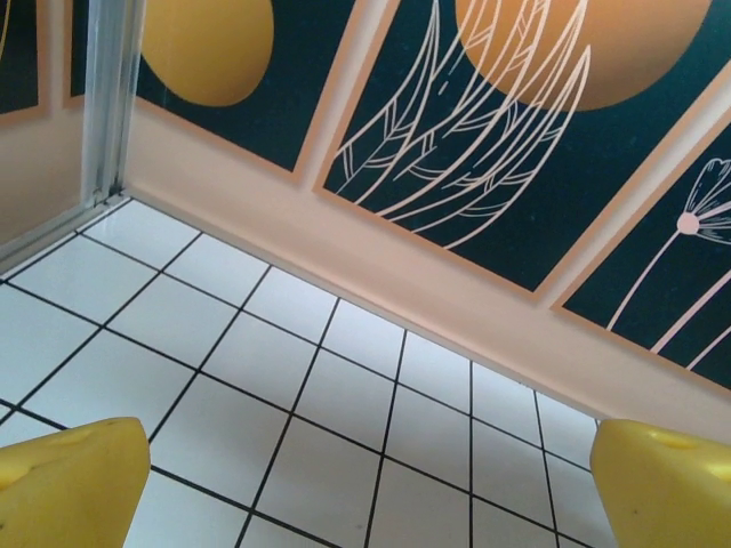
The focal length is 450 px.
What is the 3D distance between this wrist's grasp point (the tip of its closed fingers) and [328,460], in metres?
0.355

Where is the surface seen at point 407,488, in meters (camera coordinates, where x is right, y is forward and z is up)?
(0.042, 0.431, -0.203)

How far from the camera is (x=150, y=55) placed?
527mm

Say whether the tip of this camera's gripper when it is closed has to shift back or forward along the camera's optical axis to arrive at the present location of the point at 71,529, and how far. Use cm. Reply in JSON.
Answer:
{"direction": "back", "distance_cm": 2.2}

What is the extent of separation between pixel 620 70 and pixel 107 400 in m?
0.567

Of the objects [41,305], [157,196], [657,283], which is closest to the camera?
[41,305]

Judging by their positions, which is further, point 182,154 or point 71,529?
point 182,154

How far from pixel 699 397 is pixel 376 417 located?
48.3 centimetres

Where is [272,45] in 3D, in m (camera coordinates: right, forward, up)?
(-0.100, 0.496, 0.256)

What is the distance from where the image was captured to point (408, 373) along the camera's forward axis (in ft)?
1.799

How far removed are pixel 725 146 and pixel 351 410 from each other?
47.3 centimetres

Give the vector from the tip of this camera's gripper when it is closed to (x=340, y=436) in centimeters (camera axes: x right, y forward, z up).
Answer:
(-2.3, 35.1, -12.4)

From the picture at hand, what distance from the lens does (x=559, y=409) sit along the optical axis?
616mm

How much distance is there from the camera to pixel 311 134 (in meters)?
0.541

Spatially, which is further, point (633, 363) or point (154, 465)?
point (633, 363)

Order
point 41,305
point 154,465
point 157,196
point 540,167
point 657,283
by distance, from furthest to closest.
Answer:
point 157,196
point 657,283
point 540,167
point 41,305
point 154,465

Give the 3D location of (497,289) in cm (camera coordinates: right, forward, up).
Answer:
(17.8, 60.1, -1.7)

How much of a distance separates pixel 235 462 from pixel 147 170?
419 millimetres

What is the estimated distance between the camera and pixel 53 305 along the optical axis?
0.424 metres

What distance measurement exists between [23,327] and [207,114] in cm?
31.0

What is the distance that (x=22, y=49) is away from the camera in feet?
1.380

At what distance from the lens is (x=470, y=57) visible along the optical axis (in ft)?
1.522

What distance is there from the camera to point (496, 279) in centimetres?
59.3

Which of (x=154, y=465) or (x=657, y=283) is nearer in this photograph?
(x=154, y=465)

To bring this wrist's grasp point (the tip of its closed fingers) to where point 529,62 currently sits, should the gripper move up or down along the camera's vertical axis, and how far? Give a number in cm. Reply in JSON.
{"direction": "up", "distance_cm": 25.2}

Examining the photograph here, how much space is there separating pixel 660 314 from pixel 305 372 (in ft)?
1.493

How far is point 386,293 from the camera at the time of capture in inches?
25.08
